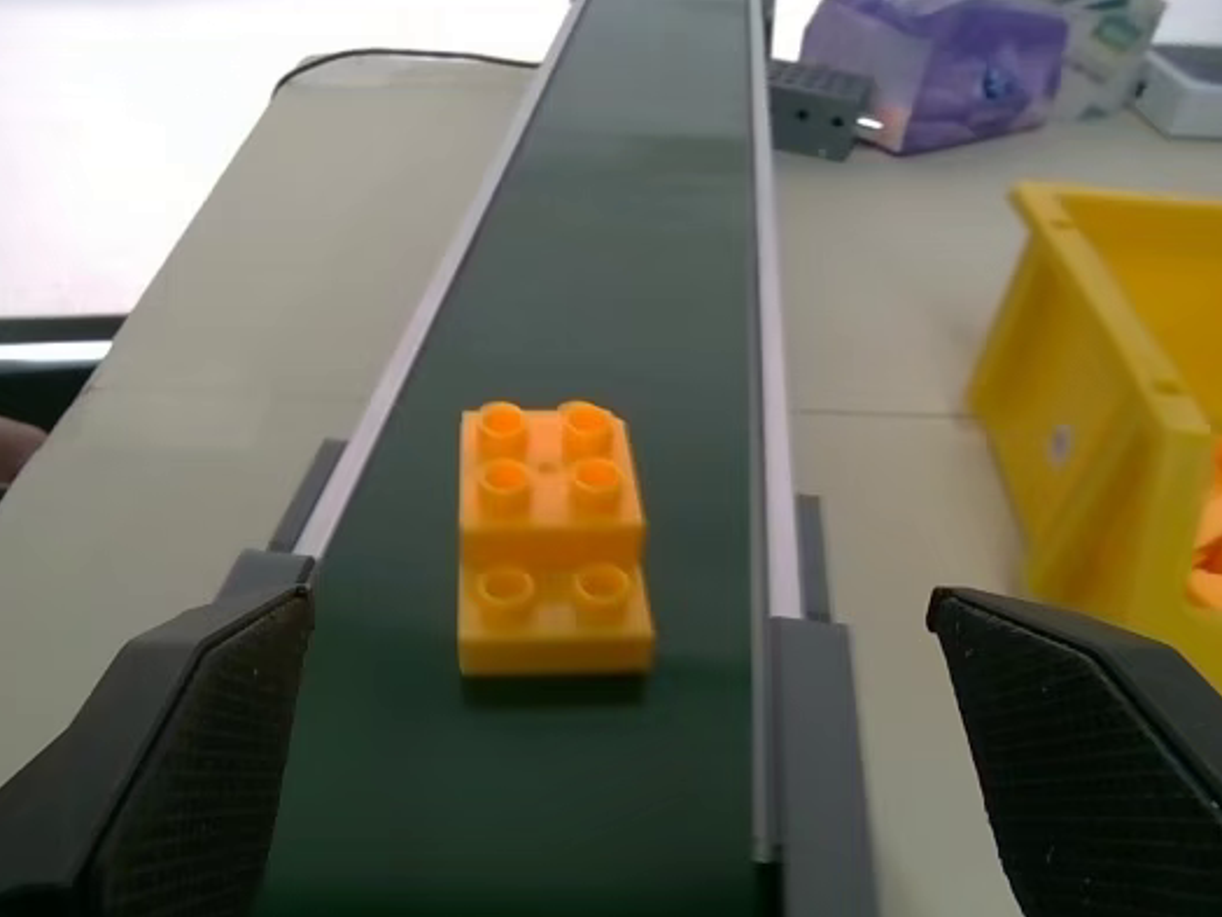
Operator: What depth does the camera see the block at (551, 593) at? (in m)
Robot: 0.152 meters.
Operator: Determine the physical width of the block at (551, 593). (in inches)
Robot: 1.2 inches.
